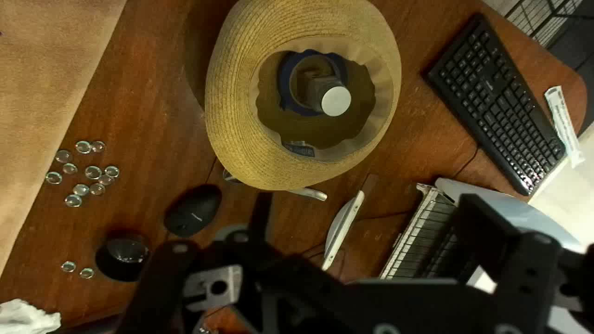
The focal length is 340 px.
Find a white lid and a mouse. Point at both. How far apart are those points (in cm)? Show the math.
White lid: at (336, 101), depth ≈ 45.7 cm
Mouse: at (193, 211), depth ≈ 55.3 cm
Offset across the image ≈ 27.3 cm
Depth offset = 55.3 − 45.7 = 9.6 cm
Straight-line distance = √(offset across the image² + depth offset²) = √(27.3² + 9.6²) = 28.9 cm
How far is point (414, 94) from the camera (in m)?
0.620
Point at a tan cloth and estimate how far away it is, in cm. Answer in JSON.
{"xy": [47, 69], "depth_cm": 43.5}
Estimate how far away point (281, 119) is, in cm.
55.4
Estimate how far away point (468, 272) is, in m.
0.814
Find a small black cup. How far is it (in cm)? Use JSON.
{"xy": [108, 267], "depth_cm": 56.0}
